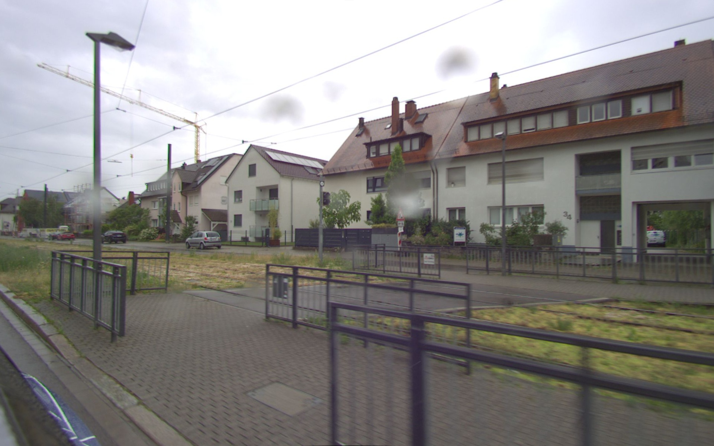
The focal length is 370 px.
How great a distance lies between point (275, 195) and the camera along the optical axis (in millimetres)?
41819

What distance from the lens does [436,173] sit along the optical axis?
1049 inches

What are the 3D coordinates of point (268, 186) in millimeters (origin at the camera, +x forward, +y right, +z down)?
(40470, -9085, -3783)

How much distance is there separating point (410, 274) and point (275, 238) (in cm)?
2262

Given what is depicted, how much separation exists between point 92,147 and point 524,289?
9683 mm

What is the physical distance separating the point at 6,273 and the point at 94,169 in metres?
8.02

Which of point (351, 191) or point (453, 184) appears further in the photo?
point (351, 191)

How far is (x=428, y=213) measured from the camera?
83.7ft

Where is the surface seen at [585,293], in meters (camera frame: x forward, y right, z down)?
(8.84, 5.58, 1.65)

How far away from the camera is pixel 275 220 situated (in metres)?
33.5

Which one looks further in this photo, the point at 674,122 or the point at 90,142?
the point at 674,122

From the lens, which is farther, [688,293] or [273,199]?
[273,199]

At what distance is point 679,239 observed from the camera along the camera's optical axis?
38820mm

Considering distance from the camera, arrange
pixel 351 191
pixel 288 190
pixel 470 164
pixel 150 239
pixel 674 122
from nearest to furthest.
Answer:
pixel 674 122 < pixel 470 164 < pixel 351 191 < pixel 288 190 < pixel 150 239

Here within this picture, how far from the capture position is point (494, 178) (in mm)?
24053

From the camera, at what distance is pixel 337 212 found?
90.8ft

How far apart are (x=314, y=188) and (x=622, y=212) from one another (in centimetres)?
3023

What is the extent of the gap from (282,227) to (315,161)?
43.2 feet

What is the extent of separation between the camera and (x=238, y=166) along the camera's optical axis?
44279 millimetres

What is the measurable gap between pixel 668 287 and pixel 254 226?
124 feet

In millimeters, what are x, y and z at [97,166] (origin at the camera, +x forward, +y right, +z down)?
(6060, -4144, -880)

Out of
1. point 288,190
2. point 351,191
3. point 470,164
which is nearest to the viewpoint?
point 470,164

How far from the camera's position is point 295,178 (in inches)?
1607
